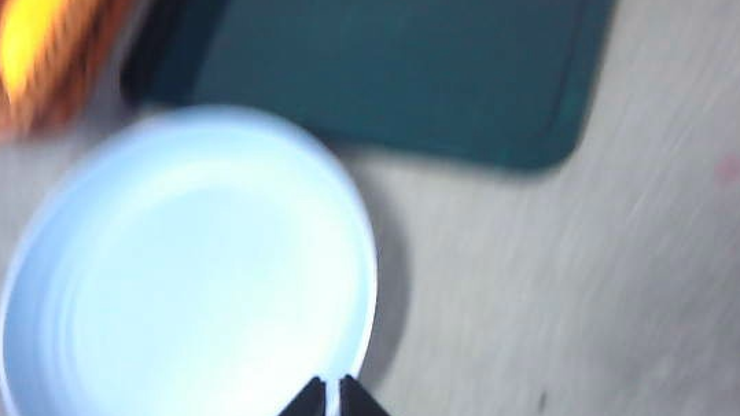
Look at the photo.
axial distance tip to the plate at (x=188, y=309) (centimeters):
17.9
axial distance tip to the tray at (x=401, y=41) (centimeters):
24.5
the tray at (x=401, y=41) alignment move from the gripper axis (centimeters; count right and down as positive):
3.8, -5.4
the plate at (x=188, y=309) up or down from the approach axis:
down
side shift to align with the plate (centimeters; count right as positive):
-7.3
